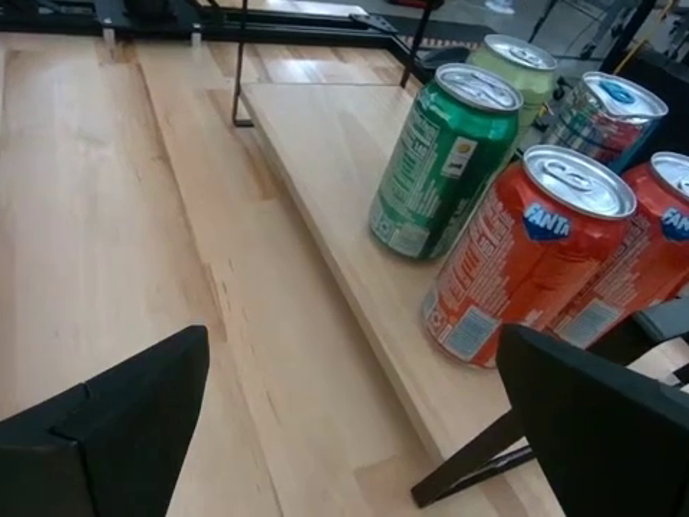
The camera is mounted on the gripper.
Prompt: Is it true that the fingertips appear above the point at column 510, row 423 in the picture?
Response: Yes.

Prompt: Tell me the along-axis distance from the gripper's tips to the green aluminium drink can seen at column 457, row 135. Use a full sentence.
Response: The remaining forward travel before the fingers are even with the green aluminium drink can seen at column 457, row 135 is 17.7 cm.

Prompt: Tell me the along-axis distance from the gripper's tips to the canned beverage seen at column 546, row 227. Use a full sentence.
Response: The remaining forward travel before the fingers are even with the canned beverage seen at column 546, row 227 is 10.8 cm.

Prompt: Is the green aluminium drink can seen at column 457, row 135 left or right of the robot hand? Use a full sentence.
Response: Relative to the end effector, the green aluminium drink can seen at column 457, row 135 falls on the right.

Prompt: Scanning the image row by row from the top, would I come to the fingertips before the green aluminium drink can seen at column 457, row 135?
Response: No.

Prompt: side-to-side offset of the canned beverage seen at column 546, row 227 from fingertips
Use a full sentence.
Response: The left/right displacement of the canned beverage seen at column 546, row 227 relative to the tool tip is 9.4 cm right.

